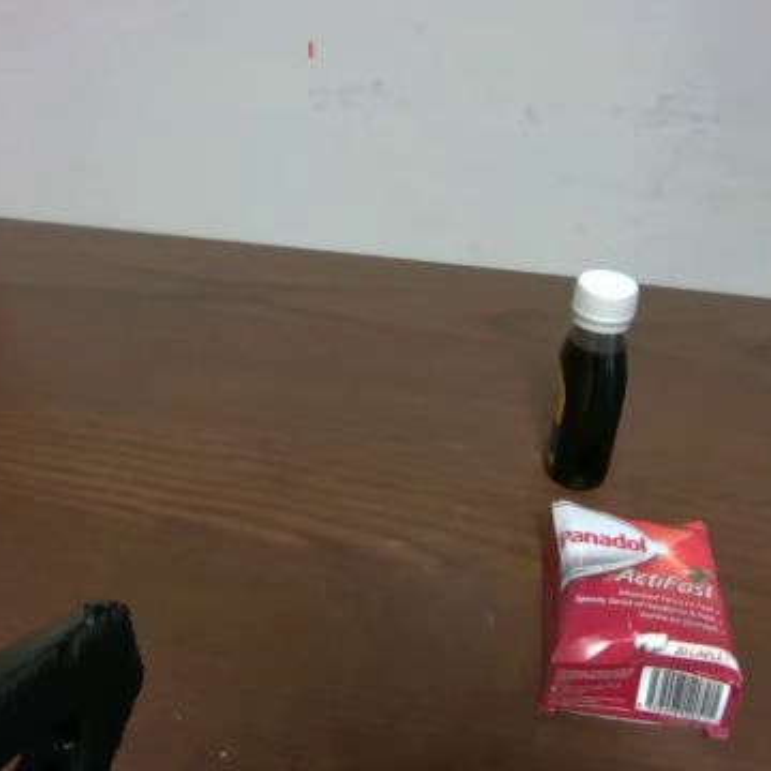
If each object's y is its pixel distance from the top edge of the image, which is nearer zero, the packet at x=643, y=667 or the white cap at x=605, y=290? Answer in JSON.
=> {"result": "the white cap"}
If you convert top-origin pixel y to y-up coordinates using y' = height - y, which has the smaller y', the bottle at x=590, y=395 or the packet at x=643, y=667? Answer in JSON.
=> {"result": "the packet"}
